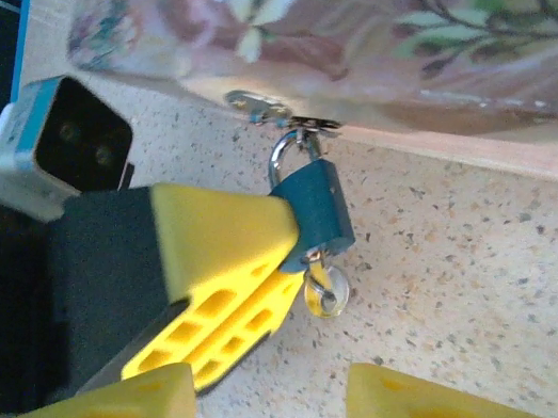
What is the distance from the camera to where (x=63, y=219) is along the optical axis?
0.12 meters

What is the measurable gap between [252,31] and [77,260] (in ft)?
0.25

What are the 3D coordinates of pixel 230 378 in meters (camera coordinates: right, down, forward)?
(-0.025, 0.088, 0.212)

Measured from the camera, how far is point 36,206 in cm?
15.6

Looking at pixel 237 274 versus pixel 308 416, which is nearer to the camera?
pixel 237 274

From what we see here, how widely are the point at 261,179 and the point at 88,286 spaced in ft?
0.40

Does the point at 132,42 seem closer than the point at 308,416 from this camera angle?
Yes

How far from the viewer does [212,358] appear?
0.417ft

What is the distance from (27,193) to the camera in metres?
0.15

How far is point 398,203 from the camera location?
0.535 feet

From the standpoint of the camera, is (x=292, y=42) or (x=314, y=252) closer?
(x=292, y=42)

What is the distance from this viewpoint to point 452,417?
0.07 metres

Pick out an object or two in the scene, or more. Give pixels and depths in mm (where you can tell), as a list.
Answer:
- key (327,290)
- small blue padlock (313,212): 115 mm

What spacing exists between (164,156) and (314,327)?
6.36 inches

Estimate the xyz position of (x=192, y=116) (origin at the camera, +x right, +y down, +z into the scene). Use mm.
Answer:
(-54, -58, 264)

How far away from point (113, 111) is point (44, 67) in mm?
388

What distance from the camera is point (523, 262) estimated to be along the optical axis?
132 mm

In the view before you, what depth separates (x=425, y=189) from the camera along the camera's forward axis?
156 millimetres
